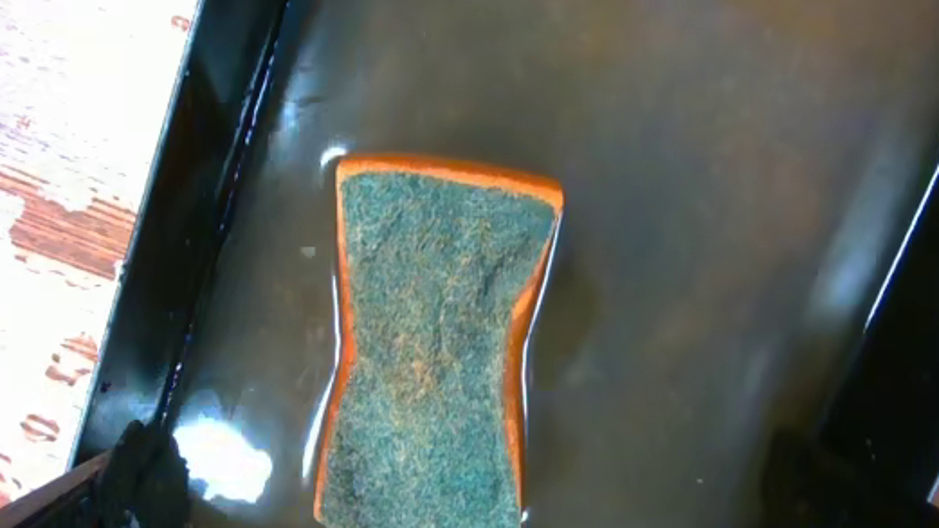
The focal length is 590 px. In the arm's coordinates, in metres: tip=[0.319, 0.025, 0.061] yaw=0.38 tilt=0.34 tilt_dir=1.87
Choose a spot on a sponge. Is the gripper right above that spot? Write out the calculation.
Sponge: at (433, 354)
Going straight down, the gripper lands at: (465, 384)
Offset right in the image: about -0.007 m
Offset up in the image: about 0.007 m
Image right, in the arm's axes = (cos(yaw), sin(yaw)) = (cos(0.38), sin(0.38)) = (0.929, 0.371)
Image up, in the arm's axes = (-sin(yaw), cos(yaw)) = (-0.371, 0.929)
Move = offset right * image right + offset up * image up = -0.007 * (0.929, 0.371) + 0.007 * (-0.371, 0.929) = (-0.009, 0.004) m
Goal = tip + move = (0.319, 0.025) + (-0.009, 0.004) = (0.310, 0.029) m
Distance to move = sqrt((-0.009)^2 + 0.004^2) = 0.010 m
Lined up (within 0.02 m)? 0.010 < 0.02, so yes
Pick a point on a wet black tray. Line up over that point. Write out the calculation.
Wet black tray: at (709, 200)
Going straight down, the gripper lands at: (465, 384)
Offset right in the image: about 0.067 m
Offset up in the image: about 0.041 m
Image right, in the arm's axes = (cos(yaw), sin(yaw)) = (cos(0.38), sin(0.38)) = (0.929, 0.371)
Image up, in the arm's axes = (-sin(yaw), cos(yaw)) = (-0.371, 0.929)
Move = offset right * image right + offset up * image up = 0.067 * (0.929, 0.371) + 0.041 * (-0.371, 0.929) = (0.047, 0.063) m
Goal = tip + move = (0.319, 0.025) + (0.047, 0.063) = (0.366, 0.088) m
Distance to move = sqrt(0.047^2 + 0.063^2) = 0.079 m
Lined up before moving (within 0.02 m)? 0.079 >= 0.02, so no
